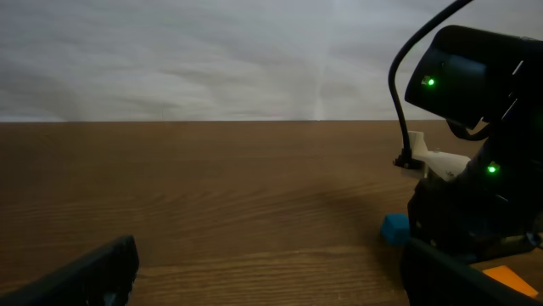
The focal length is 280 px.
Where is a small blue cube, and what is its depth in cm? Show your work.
Position in the image: (394, 229)
Endpoints: (395, 213), (395, 244)
Apparent span = 244 − 213 = 31 px
Real span ≈ 3.7 cm
Depth = focal length × real span ÷ apparent span = 280 × 3.7 ÷ 31 = 33.4 cm
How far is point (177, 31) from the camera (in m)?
0.531
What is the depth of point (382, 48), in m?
0.618
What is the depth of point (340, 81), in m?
0.642
